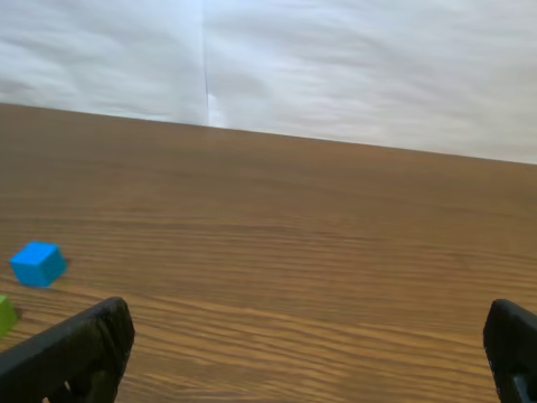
To bring the blue cube located at [36, 262] within the gripper's grasp, should the gripper travel toward the camera image's left side?
yes

Of the gripper's right or left sides in the wrist camera view, which one has the blue cube located at [36, 262]?
left

